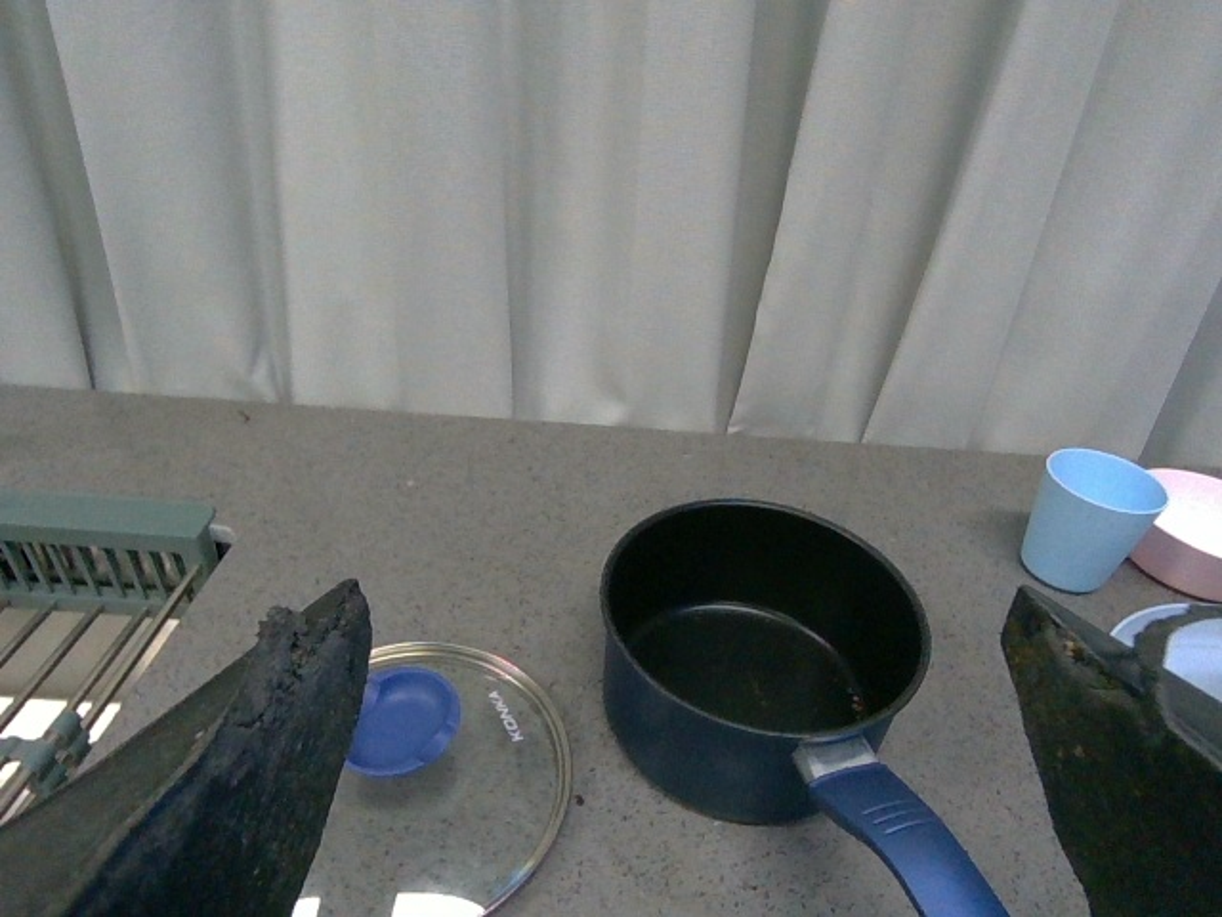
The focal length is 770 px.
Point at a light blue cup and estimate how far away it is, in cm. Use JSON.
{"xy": [1075, 535], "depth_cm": 52.5}
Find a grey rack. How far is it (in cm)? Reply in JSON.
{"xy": [96, 568], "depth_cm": 57.6}
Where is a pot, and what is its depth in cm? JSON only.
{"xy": [770, 639], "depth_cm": 48.5}
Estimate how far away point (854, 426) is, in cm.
70.9
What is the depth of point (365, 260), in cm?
63.2
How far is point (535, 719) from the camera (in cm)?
43.4
